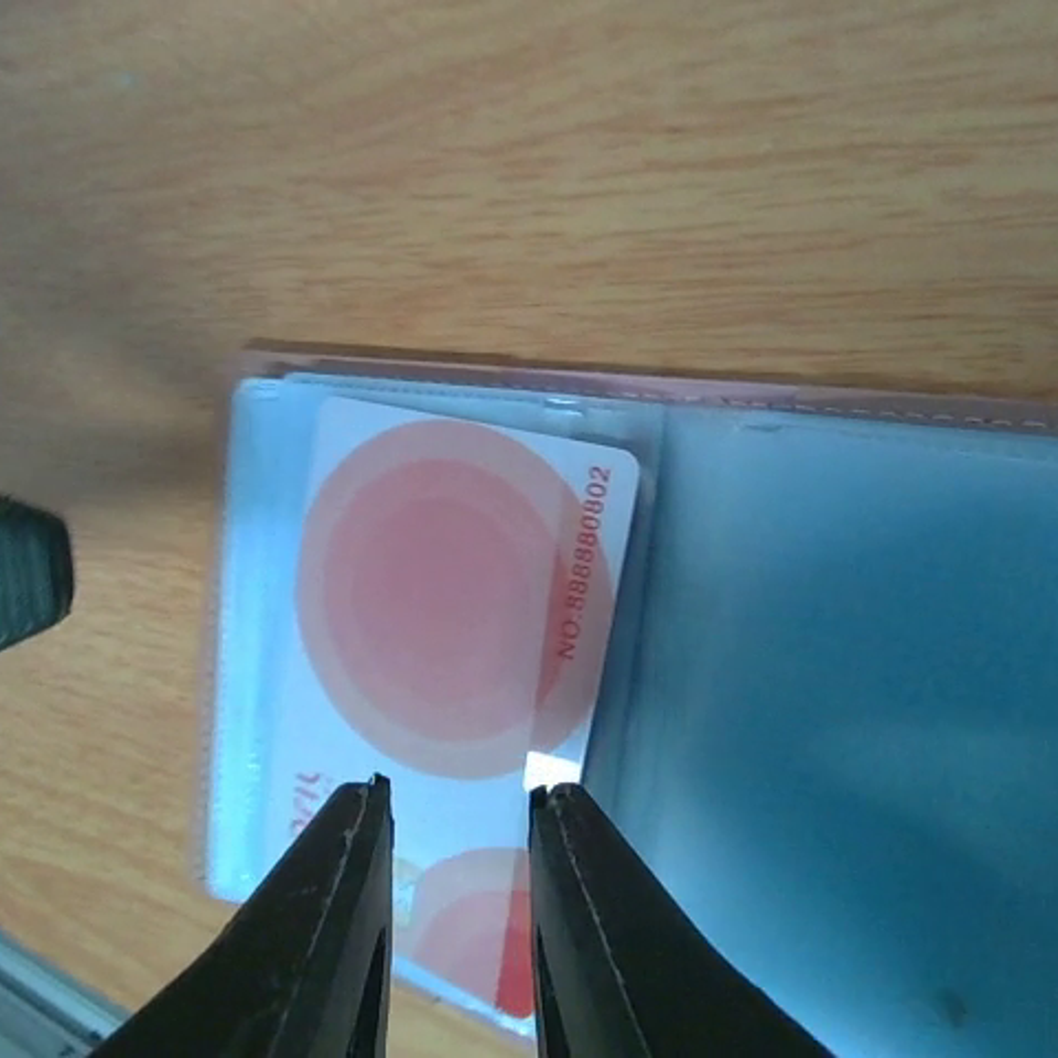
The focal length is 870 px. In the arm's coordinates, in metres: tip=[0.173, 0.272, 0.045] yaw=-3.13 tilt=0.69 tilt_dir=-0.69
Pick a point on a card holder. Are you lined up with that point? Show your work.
Card holder: at (880, 732)
Where the gripper would land if lowered straight down: (579, 760)
Error right in the image ≈ 0.038 m
Error up in the image ≈ 0.010 m
Image right, in the arm's axes = (cos(yaw), sin(yaw)) = (cos(-3.13), sin(-3.13)) = (-1.000, -0.012)
Image up, in the arm's axes = (-sin(yaw), cos(yaw)) = (0.012, -1.000)
Move = error right × image right + error up × image up = 0.038 × (-1.000, -0.012) + 0.010 × (0.012, -1.000) = (-0.038, -0.010) m
New position = tip + move = (0.173, 0.272) + (-0.038, -0.010) = (0.135, 0.262) m
Distance to move = √((-0.038)² + (-0.010)²) = 0.039 m
Lined up (within 0.02 m)? 0.039 ≥ 0.02, so no
